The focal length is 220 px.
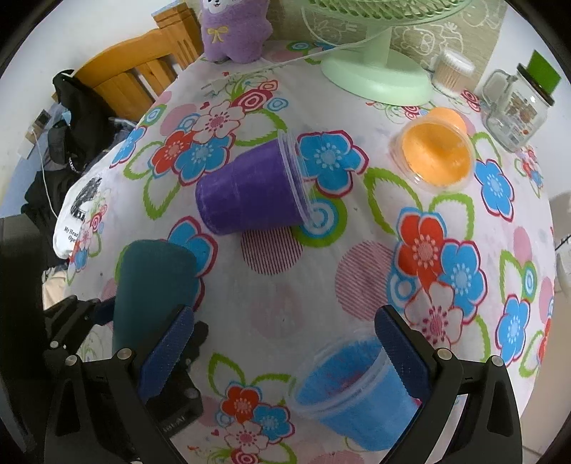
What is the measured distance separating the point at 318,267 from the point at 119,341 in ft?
0.55

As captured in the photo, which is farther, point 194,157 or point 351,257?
point 194,157

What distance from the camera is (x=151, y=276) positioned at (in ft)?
0.45

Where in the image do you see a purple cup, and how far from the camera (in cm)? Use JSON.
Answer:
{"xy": [249, 188], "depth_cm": 13.5}

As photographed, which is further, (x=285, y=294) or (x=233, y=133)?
(x=233, y=133)

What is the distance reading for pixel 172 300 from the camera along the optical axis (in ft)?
0.46

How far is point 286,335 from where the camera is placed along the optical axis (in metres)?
0.16

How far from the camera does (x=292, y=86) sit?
240mm

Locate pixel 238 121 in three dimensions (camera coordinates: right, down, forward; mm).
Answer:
(-55, -148, 232)

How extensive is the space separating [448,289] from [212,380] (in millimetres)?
226

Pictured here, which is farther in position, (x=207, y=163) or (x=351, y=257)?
(x=207, y=163)

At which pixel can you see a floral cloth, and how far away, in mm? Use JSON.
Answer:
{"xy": [285, 285], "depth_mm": 175}

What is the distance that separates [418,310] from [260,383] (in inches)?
5.68

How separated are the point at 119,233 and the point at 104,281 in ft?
0.21

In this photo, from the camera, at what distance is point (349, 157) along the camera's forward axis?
19.9 centimetres

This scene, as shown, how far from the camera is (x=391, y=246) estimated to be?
17.1cm

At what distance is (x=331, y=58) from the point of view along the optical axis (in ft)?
0.75

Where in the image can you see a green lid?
(544, 72)

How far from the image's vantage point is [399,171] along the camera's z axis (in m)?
0.19

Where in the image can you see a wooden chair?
(126, 55)

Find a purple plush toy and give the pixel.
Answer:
[235, 28]

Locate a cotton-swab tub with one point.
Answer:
(451,72)

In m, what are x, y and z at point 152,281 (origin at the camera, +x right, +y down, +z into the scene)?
(-0.094, 0.027, 0.136)
